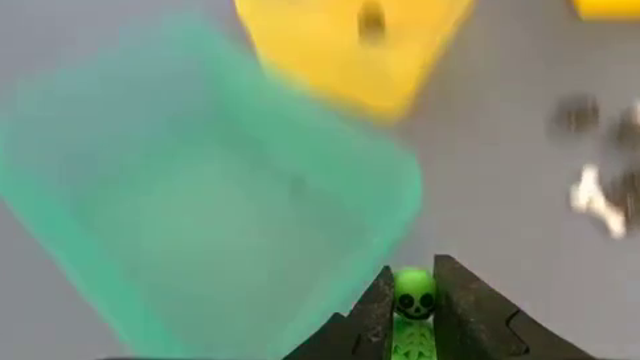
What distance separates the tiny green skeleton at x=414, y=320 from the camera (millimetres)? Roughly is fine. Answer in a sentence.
Seen from the camera, the tiny green skeleton at x=414, y=320 lies at a depth of 93mm.
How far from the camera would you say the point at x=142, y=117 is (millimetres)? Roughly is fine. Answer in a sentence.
Measured from the camera, the point at x=142, y=117 is 271mm away.
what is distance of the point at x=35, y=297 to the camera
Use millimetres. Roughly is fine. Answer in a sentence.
The point at x=35, y=297 sits 226mm from the camera.
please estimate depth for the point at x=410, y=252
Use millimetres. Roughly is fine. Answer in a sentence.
The point at x=410, y=252 lies at roughly 227mm from the camera.
